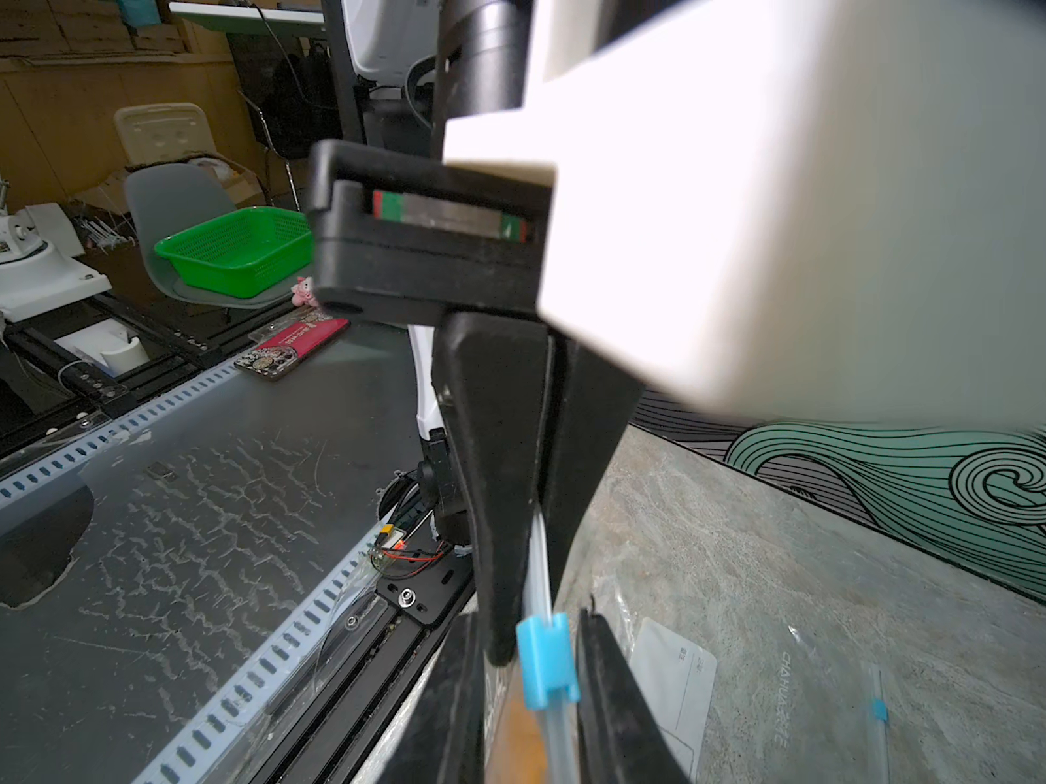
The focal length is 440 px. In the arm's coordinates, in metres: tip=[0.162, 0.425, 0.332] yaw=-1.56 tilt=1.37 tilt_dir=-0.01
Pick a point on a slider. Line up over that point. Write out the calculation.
Slider: at (547, 661)
Spot straight below the gripper: (536, 639)
Error right in the image: about 0.002 m
Error up in the image: about -0.005 m
Image right, in the arm's axes = (cos(yaw), sin(yaw)) = (cos(-1.56), sin(-1.56)) = (0.011, -1.000)
Image up, in the arm's axes = (-sin(yaw), cos(yaw)) = (1.000, 0.011)
Move = error right * image right + error up * image up = 0.002 * (0.011, -1.000) + (-0.005) * (1.000, 0.011) = (-0.005, -0.002) m
New position = tip + move = (0.162, 0.425) + (-0.005, -0.002) = (0.157, 0.423) m
Distance to move = sqrt((-0.005)^2 + (-0.002)^2) = 0.005 m
Already lined up (within 0.02 m)? 0.005 < 0.02, so yes
